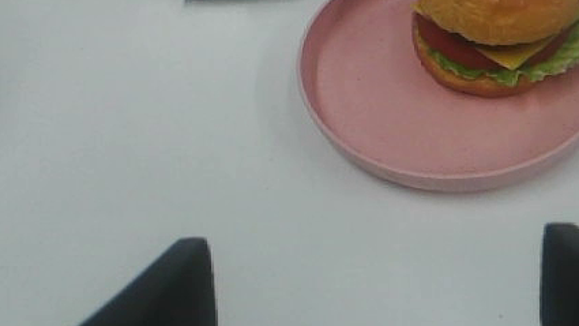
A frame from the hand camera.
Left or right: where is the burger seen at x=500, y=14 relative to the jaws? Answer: Right
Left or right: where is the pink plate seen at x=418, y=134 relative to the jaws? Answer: Right
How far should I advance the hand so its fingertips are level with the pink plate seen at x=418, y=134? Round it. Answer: 31 cm
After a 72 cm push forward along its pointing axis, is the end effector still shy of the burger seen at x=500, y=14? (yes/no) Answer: No
